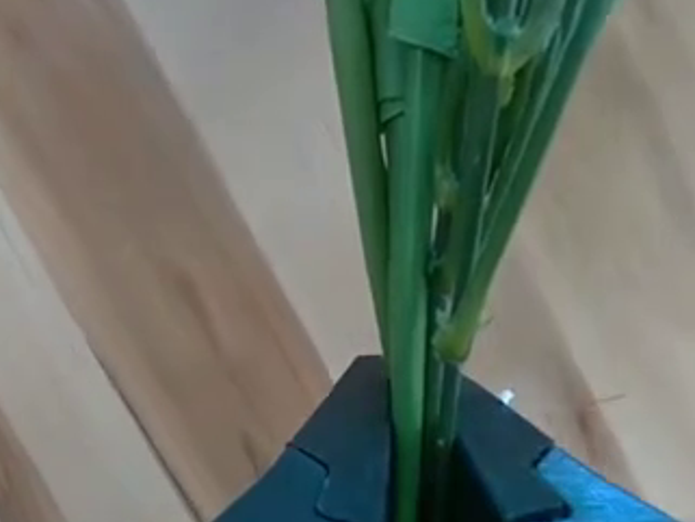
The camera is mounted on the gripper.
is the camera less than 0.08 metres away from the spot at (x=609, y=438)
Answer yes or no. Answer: no
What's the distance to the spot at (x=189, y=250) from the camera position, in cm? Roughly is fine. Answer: 14 centimetres
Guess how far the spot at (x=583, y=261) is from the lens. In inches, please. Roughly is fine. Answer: 5 inches
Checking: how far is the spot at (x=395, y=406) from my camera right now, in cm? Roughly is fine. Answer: 9 centimetres
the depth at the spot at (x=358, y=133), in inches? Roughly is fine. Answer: 3 inches
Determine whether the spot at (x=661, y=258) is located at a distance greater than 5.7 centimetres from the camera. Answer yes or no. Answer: yes
